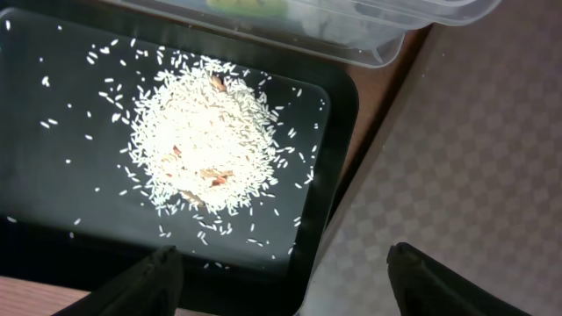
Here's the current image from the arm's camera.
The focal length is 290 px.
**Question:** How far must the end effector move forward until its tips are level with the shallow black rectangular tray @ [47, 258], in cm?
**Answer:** The shallow black rectangular tray @ [47, 258] is 8.8 centimeters ahead.

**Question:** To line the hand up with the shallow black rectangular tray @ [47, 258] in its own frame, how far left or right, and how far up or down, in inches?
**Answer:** To center the shallow black rectangular tray @ [47, 258] on the tool axis, the gripper moves 7.0 inches to the left and 3.6 inches down.

